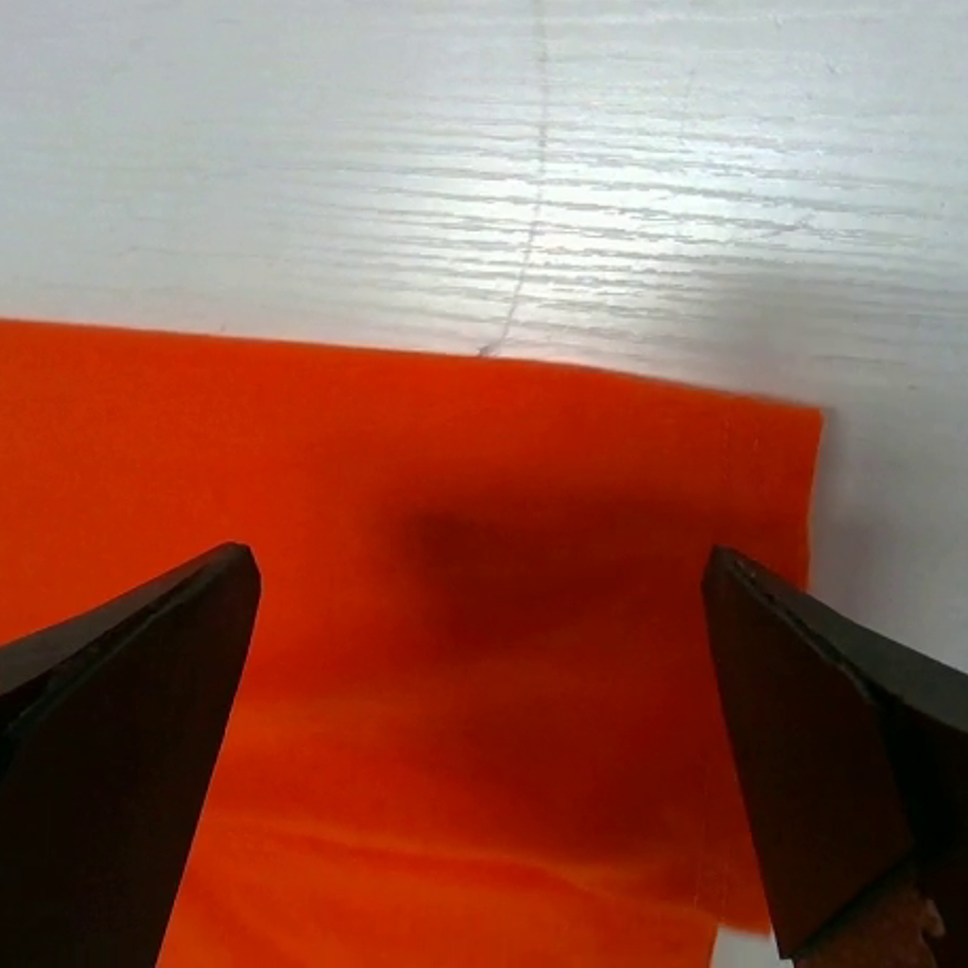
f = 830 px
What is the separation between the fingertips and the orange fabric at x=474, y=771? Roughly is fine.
7 cm.
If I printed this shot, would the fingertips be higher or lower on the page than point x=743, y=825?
Higher.
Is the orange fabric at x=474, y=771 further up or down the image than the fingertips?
Down.
